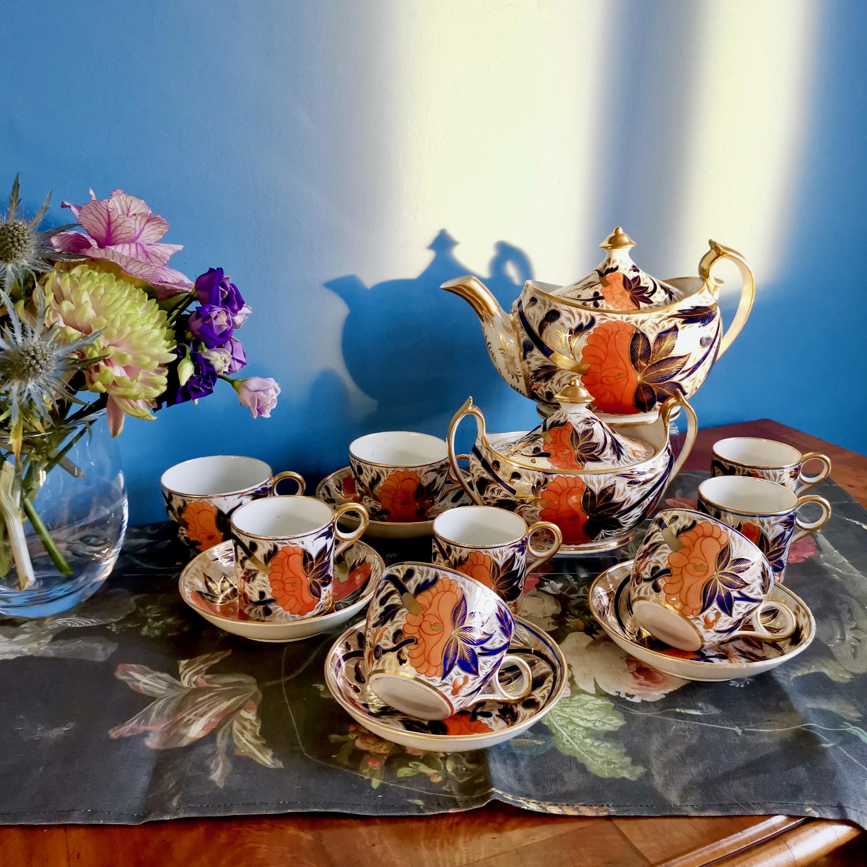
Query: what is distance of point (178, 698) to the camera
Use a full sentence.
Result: The depth of point (178, 698) is 677 millimeters.
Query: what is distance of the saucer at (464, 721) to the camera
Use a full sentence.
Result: The depth of the saucer at (464, 721) is 652 millimeters.
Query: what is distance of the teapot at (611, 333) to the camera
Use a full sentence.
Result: The depth of the teapot at (611, 333) is 829 millimeters.
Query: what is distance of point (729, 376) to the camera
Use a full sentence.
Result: The depth of point (729, 376) is 1139 millimeters.
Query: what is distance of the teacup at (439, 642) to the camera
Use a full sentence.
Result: The depth of the teacup at (439, 642) is 635 millimeters.
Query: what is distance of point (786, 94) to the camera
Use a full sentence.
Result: The depth of point (786, 94) is 1034 millimeters.
